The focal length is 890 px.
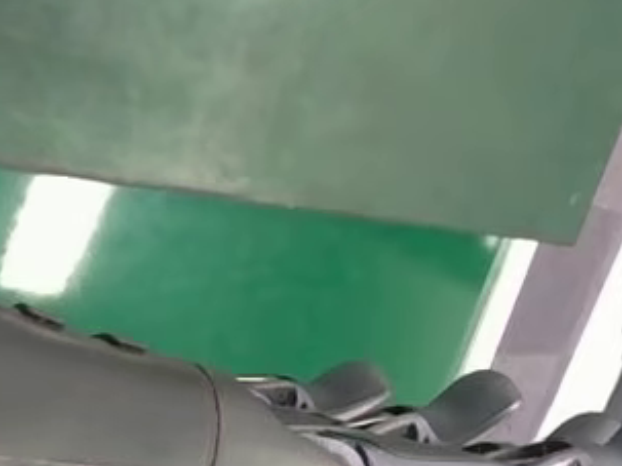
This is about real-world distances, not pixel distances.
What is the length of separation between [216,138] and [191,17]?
0.06m

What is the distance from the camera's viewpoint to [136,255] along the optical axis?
46.3cm

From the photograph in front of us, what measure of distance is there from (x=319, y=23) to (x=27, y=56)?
0.14 meters

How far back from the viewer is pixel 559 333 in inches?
91.97

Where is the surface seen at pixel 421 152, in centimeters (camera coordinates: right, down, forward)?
(6.5, -4.6, 51.0)

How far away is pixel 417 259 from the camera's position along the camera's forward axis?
0.64 metres

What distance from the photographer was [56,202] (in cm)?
42.0

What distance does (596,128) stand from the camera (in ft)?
2.09

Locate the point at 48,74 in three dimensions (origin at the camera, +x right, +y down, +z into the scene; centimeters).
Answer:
(-9.3, -5.8, 34.4)

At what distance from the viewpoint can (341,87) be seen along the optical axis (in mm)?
446

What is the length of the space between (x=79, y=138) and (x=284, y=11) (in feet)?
0.35

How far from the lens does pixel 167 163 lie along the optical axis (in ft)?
1.30

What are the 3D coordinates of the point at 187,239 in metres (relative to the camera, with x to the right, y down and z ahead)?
(-0.061, 0.003, 0.482)

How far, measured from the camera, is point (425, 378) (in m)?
0.71

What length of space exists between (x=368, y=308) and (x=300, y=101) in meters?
0.22

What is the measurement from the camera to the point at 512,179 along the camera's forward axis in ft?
1.93
